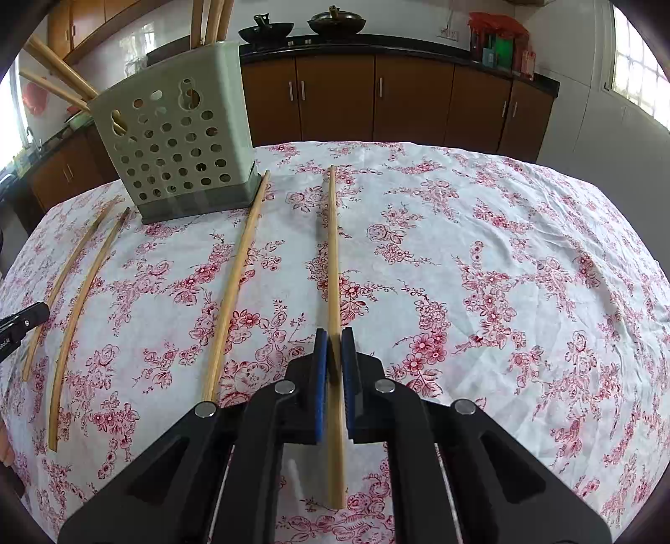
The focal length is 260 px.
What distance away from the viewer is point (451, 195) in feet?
0.738

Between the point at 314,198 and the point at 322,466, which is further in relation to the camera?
the point at 314,198

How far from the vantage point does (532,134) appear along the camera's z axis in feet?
3.582

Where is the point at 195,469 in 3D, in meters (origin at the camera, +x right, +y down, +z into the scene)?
(-0.033, 0.047, 0.041)

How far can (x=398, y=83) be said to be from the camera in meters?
0.998

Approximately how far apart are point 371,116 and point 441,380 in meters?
1.345

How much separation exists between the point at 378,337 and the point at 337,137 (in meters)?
1.334

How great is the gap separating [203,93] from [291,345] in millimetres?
174

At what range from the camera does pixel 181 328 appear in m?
0.135

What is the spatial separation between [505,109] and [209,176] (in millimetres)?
1600

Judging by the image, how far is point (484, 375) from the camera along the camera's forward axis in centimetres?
11.3

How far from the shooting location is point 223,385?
0.114 metres

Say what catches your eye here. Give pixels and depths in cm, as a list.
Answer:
- holder (176,147): 15.8 cm

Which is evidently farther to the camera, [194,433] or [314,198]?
[314,198]

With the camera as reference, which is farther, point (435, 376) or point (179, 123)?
point (179, 123)

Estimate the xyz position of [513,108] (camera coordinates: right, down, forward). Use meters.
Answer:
(1.028, -0.941, 0.989)

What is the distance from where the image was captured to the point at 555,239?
0.184 meters

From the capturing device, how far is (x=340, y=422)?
103 mm
